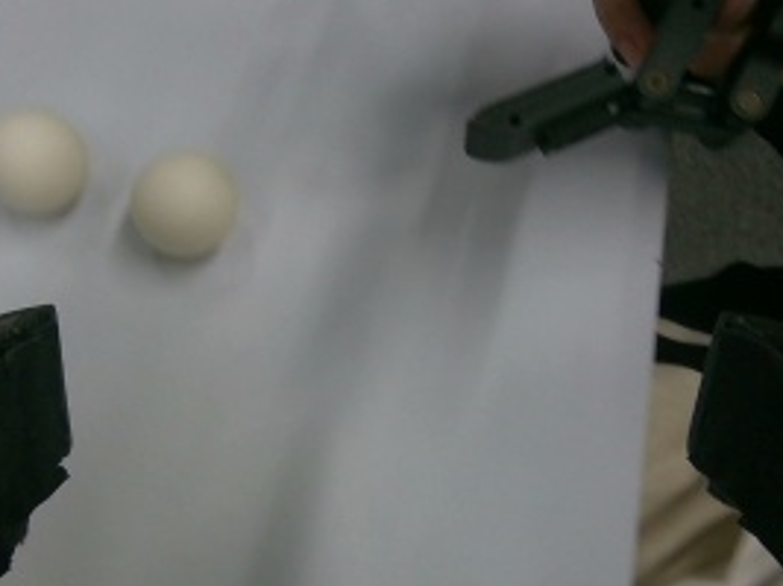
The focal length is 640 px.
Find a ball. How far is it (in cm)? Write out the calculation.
Pixel: (33, 162)
Edge pixels: (32, 109), (32, 218)
Size in pixels = 218 − 109 = 109 px
Real size ≈ 4.0 cm
Depth = focal length × real size / size in pixels = 640 × 4.0 / 109 = 23.5 cm
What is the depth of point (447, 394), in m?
0.249
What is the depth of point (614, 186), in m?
0.288
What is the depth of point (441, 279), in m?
0.265
